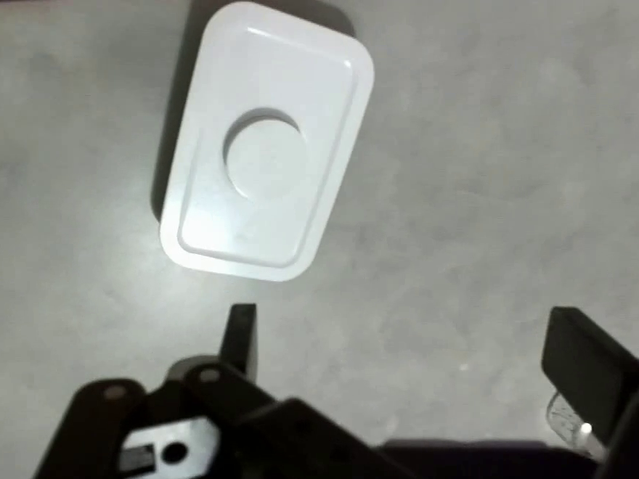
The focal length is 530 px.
**How wide should I open the fingers to get around the round button? Use millimeters.**
54

**How far is the round button from me, looking through this camera? Use millimeters.**
345

